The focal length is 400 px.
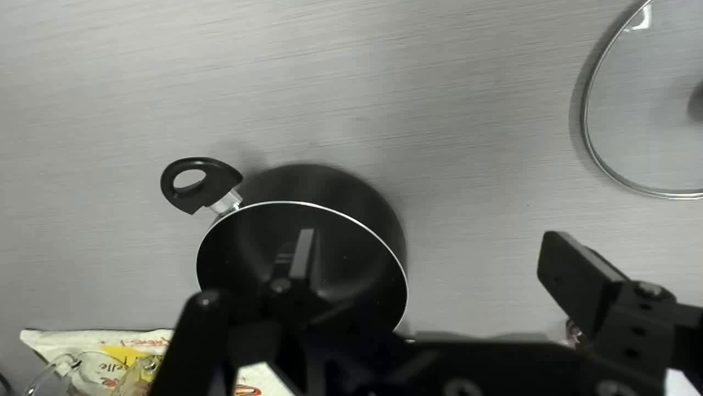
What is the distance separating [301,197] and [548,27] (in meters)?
0.284

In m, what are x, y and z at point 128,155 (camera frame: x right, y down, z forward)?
(-0.286, -0.056, 0.514)

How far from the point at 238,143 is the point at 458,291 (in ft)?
1.197

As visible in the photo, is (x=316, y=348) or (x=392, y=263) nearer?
(x=316, y=348)

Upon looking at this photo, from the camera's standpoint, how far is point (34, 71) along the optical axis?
1.529 ft

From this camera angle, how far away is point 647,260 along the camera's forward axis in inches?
20.07

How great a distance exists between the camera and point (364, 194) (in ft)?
1.522

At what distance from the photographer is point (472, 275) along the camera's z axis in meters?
0.560

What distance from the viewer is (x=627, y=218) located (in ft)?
1.572

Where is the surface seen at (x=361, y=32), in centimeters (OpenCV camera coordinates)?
(0.8, -16.6, 40.0)

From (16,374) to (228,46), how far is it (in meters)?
0.920

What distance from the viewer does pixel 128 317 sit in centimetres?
70.6

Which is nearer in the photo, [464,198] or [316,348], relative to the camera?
[316,348]

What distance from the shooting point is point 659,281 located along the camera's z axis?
1.726ft

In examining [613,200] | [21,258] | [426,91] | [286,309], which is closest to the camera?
[286,309]

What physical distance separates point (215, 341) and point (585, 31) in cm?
42.0

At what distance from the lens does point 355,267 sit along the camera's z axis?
1.842ft

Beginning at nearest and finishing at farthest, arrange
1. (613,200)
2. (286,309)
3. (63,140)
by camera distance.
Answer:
(286,309), (613,200), (63,140)

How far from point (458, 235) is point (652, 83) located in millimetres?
258

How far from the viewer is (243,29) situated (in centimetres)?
41.2

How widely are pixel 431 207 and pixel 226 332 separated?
42.7 centimetres

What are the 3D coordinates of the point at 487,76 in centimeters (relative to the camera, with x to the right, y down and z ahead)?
(13.7, -12.5, 40.8)

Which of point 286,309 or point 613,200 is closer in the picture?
point 286,309
